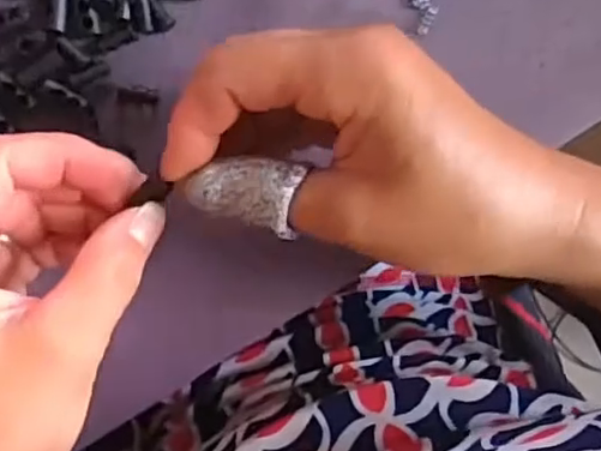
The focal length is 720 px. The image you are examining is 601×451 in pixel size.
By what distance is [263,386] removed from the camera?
33.1 cm

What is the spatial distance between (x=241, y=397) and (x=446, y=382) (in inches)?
3.64

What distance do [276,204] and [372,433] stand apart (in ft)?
0.354

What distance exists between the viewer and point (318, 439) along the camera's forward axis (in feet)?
0.924

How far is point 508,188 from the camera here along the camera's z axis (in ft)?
0.706

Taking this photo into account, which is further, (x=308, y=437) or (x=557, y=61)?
(x=557, y=61)

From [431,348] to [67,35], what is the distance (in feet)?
0.713

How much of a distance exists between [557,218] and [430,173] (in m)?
0.046

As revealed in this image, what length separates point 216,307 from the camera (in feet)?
1.007

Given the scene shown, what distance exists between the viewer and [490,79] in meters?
0.320

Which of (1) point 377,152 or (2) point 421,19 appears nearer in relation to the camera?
(1) point 377,152

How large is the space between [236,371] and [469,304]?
0.141 meters

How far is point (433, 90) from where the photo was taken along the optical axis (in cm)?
21.0

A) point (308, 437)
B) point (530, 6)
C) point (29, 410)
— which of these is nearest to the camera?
point (29, 410)

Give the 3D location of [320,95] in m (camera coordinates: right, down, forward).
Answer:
(0.006, -0.038, 0.210)

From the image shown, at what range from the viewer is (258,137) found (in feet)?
0.864

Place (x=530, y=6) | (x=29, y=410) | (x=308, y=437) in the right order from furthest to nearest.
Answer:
1. (x=530, y=6)
2. (x=308, y=437)
3. (x=29, y=410)

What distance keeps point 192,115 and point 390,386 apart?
0.461 ft

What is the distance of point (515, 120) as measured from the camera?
322 millimetres

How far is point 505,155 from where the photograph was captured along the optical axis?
218mm

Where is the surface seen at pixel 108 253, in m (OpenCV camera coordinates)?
(-0.060, 0.009, 0.228)

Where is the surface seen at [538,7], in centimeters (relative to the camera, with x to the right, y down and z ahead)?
(10.6, -9.7, 31.6)

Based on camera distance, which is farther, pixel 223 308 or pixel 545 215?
pixel 223 308
